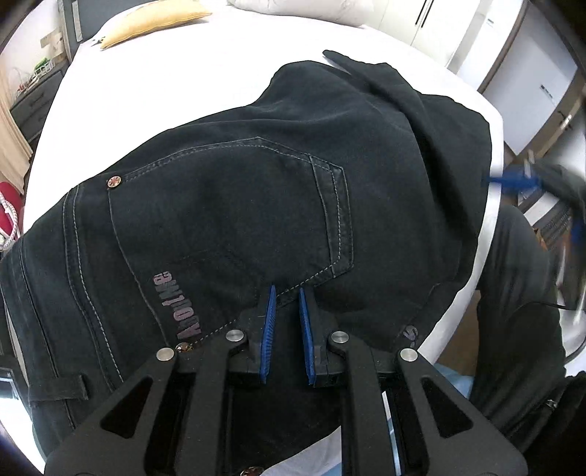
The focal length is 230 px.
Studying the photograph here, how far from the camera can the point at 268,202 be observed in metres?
0.128

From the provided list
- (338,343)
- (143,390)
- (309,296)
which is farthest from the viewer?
(309,296)

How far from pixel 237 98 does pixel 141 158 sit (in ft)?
0.519

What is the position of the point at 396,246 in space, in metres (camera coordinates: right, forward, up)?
(0.070, 0.137, -0.004)

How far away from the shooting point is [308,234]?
0.127 m

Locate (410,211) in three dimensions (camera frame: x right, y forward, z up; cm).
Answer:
(8.6, 14.4, 2.0)

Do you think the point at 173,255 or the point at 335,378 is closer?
the point at 335,378

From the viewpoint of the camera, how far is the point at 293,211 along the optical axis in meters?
0.128

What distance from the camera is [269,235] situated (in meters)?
0.124

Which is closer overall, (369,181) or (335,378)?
(335,378)

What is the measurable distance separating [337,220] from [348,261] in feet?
0.080

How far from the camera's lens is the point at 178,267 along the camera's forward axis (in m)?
0.110

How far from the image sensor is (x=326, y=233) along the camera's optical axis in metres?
0.129

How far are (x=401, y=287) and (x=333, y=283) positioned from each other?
49 millimetres

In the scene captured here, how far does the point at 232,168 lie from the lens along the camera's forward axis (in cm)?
13.0

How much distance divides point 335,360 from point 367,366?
1.2 centimetres

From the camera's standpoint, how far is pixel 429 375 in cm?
5.7

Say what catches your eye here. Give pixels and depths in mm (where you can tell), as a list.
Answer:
- pants (256, 190): 129 mm
- bed (147, 84)
